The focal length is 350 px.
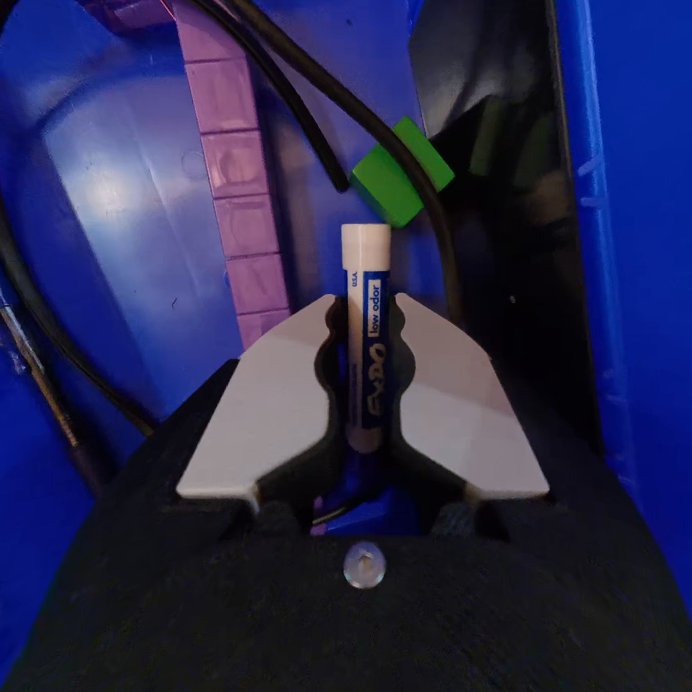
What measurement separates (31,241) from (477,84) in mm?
167

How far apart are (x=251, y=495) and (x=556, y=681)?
50mm

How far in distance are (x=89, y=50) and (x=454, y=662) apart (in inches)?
7.54

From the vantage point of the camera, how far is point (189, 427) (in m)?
0.080

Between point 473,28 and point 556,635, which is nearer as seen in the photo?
point 556,635

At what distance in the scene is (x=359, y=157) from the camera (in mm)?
130

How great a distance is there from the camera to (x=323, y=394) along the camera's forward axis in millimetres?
85

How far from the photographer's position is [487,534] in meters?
0.064

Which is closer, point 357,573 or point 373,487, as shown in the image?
point 357,573

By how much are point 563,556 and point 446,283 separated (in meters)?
0.088

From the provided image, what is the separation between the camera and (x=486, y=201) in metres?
0.099

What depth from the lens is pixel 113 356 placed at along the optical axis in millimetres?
155

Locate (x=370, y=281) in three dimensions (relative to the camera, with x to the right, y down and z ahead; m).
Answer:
(0.009, -0.023, 0.120)

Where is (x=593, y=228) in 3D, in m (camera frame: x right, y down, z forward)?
(0.053, -0.025, 0.069)

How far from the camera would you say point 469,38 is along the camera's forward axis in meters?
0.084

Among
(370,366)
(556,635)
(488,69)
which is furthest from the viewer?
(370,366)

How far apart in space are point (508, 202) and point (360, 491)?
0.121 m

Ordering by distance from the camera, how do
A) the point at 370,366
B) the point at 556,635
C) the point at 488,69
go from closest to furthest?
the point at 556,635 < the point at 488,69 < the point at 370,366

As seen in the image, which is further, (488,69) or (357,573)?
(488,69)

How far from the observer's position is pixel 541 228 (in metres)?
0.079

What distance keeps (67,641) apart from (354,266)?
0.103m

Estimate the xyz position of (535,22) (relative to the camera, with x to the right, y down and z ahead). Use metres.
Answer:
(0.037, -0.063, 0.062)

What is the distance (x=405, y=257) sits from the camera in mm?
143
